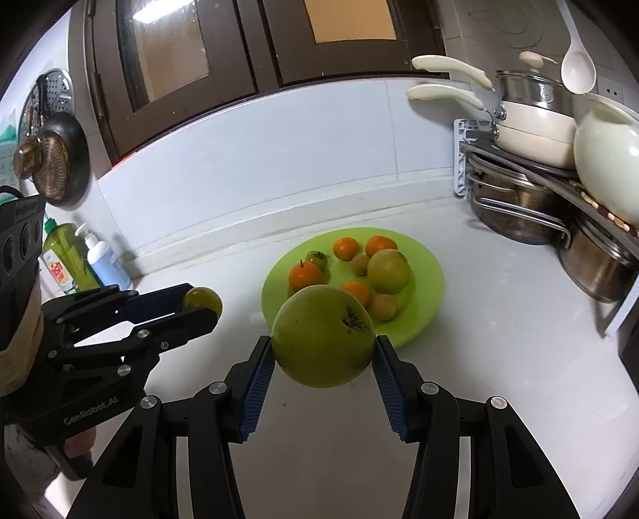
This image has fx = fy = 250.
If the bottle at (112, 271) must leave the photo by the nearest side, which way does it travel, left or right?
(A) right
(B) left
(B)
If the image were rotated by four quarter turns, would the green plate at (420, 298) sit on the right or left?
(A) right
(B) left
(A)
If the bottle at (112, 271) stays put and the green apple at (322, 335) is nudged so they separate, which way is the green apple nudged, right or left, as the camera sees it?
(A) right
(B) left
(A)
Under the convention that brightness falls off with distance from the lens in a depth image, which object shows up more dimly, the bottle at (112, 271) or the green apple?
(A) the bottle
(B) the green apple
(A)
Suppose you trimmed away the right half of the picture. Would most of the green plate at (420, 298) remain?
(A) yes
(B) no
(B)
